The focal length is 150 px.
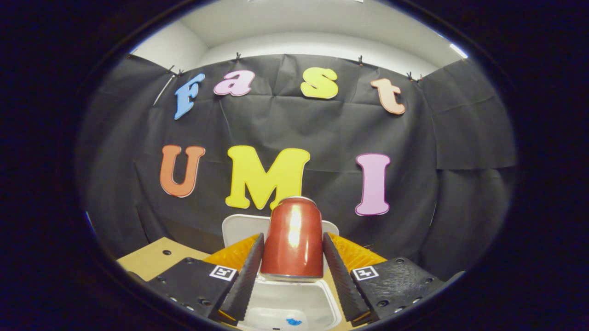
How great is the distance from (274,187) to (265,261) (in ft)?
1.633

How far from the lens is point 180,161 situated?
0.585m

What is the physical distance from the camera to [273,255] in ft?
0.323

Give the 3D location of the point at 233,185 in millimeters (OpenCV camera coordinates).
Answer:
(-270, 72, 591)

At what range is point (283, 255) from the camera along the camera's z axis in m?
0.097

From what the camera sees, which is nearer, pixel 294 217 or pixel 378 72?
pixel 294 217

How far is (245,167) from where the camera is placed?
0.594 metres

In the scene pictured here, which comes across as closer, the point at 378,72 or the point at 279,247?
the point at 279,247

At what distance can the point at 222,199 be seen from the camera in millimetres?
586

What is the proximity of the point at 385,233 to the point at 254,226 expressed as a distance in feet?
2.173

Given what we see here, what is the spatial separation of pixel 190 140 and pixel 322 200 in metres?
0.719

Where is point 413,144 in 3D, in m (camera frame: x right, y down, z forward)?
(0.597, -0.151, 0.551)

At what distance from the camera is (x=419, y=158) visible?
0.548 m

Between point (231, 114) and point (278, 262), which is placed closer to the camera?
point (278, 262)

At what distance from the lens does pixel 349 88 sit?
0.618 meters

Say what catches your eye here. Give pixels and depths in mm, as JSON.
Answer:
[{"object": "can", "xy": [292, 243], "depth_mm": 107}]

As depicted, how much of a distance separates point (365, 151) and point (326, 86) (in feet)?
1.359

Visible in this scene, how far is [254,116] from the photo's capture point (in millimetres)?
604
